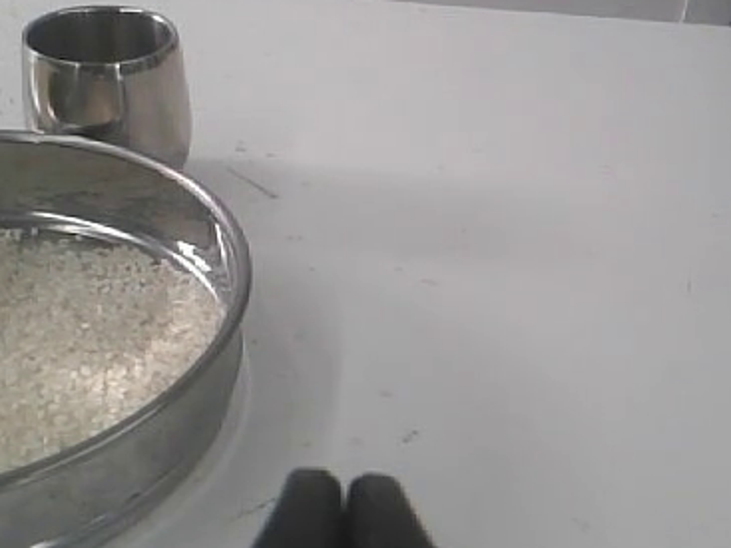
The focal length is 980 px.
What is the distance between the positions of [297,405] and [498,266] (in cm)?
13.3

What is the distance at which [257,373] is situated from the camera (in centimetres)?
38.1

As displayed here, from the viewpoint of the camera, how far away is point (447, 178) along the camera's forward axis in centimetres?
51.9

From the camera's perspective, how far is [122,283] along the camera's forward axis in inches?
16.36

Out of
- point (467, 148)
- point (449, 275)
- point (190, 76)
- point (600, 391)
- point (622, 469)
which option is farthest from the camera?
point (190, 76)

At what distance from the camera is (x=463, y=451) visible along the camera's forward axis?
1.160 feet

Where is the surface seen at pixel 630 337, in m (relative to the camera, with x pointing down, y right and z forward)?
(0.027, 0.111, 0.414)

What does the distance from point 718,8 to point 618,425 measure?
2.605ft

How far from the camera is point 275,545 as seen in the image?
0.09m

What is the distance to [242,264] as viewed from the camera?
1.190 feet

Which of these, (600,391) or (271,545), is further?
(600,391)

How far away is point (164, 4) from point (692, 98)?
14.47 inches

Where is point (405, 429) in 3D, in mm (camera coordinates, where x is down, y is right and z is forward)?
(57, 15, 361)

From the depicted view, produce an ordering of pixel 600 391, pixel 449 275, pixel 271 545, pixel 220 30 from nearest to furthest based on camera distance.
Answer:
pixel 271 545, pixel 600 391, pixel 449 275, pixel 220 30

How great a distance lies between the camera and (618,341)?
0.41 m

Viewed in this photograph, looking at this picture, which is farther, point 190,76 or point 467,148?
point 190,76

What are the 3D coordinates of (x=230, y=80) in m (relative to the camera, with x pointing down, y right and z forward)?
(-0.119, -0.084, 0.605)

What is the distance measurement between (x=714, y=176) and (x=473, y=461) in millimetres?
266

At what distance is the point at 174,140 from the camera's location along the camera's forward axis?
0.47 meters

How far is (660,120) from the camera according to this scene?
59.1 centimetres

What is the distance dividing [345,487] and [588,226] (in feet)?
1.32

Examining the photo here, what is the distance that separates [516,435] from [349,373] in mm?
69

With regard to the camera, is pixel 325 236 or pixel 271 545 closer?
pixel 271 545
